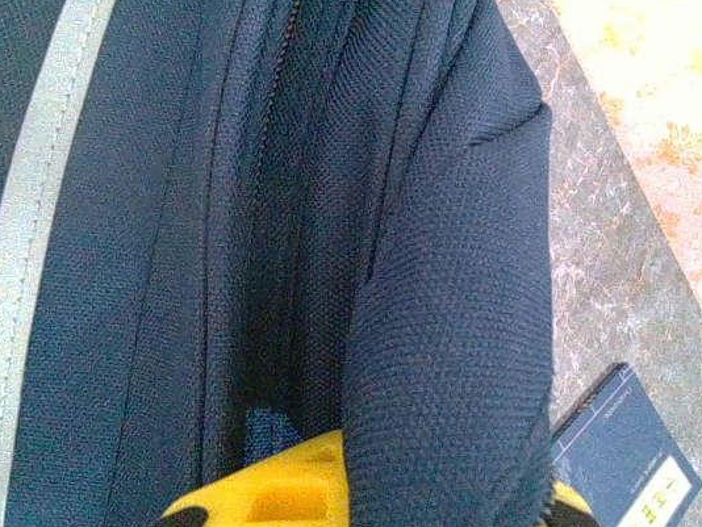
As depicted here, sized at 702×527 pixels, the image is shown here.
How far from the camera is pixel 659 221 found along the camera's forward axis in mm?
575

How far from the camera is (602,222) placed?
49.6cm

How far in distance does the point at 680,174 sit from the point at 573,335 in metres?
0.24

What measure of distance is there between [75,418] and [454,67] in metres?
0.10

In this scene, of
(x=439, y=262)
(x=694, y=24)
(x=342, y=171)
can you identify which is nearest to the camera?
(x=439, y=262)

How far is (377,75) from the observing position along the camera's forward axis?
0.08m

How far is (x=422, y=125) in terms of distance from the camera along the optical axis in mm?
77

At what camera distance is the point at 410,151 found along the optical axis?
0.08 meters

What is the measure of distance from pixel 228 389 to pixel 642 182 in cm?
61.1

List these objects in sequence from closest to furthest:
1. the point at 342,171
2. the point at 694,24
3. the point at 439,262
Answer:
the point at 439,262
the point at 342,171
the point at 694,24

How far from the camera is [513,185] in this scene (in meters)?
0.07

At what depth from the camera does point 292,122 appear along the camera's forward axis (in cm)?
9.0

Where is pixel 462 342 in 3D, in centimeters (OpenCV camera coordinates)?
(1.3, 0.9, 6.0)

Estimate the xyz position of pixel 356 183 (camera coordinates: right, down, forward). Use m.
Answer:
(0.001, -0.013, 0.083)

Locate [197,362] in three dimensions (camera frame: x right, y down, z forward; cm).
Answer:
(-2.6, 1.6, 8.7)

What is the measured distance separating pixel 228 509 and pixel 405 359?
0.03 metres

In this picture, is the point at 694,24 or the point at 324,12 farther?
the point at 694,24

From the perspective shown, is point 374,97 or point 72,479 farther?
point 72,479

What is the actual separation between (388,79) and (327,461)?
0.06 m

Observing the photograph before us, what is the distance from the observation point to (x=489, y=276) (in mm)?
64

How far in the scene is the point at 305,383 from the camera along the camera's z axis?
0.295 ft

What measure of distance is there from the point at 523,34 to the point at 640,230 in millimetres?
233

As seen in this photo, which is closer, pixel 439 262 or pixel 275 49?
pixel 439 262
